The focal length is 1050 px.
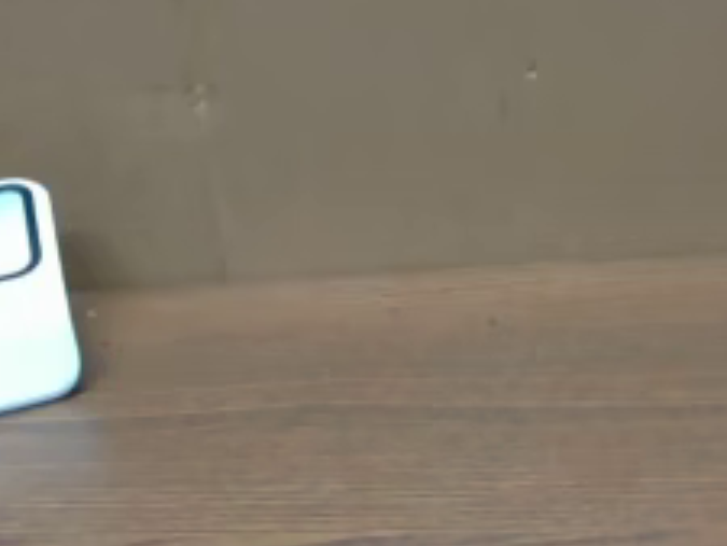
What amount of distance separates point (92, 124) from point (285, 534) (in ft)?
1.050

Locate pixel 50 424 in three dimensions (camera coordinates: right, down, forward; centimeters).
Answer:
(-15.7, 7.6, 51.6)

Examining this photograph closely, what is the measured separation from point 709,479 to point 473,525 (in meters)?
0.096

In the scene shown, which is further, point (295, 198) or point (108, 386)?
point (295, 198)

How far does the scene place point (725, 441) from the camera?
0.441 metres

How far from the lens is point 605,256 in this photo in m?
0.623

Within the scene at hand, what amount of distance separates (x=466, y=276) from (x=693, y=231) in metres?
0.131

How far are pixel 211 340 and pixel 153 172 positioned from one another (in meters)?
0.122

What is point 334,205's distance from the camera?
0.632 meters

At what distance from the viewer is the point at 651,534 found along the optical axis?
0.392 metres

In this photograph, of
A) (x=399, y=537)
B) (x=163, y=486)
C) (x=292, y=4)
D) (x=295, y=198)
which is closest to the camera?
(x=399, y=537)

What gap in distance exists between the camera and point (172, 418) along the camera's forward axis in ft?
1.672

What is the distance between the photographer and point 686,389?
1.583 feet

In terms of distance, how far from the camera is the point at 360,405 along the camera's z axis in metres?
0.503

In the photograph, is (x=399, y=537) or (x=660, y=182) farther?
(x=660, y=182)

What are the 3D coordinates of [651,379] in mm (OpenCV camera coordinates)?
(133, 50, 492)

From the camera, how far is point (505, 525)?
407 millimetres

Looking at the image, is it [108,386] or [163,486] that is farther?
[108,386]

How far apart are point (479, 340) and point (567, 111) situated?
143 mm

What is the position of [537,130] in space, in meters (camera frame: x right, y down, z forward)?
(0.098, -0.080, 0.598)

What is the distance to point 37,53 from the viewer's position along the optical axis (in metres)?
0.617

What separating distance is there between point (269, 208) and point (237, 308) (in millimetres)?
66

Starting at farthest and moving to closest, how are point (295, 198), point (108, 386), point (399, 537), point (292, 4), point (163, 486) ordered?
point (295, 198) → point (292, 4) → point (108, 386) → point (163, 486) → point (399, 537)
